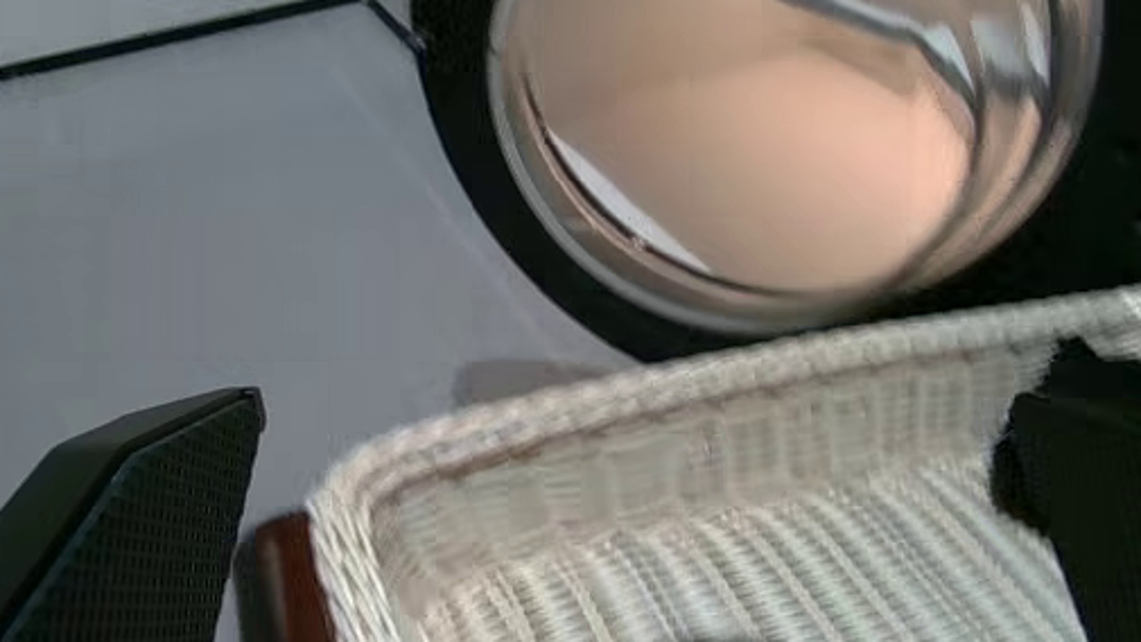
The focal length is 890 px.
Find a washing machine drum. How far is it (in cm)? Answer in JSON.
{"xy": [762, 37], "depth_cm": 39.8}
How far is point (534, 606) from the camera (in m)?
0.30
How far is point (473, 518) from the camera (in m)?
0.28
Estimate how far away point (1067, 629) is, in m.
0.32
